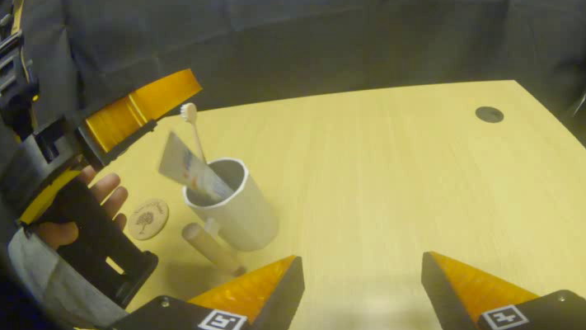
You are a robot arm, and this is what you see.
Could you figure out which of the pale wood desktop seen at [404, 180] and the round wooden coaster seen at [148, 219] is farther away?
the round wooden coaster
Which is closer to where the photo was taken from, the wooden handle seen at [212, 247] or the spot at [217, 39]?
the wooden handle seen at [212, 247]
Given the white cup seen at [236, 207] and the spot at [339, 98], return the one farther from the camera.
the spot at [339, 98]
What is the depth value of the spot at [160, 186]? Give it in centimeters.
around 44.5 cm
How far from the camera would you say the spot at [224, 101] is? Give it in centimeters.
around 70.0 cm
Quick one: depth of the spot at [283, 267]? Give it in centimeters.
around 13.7 cm
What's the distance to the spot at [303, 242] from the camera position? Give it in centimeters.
around 29.4 cm
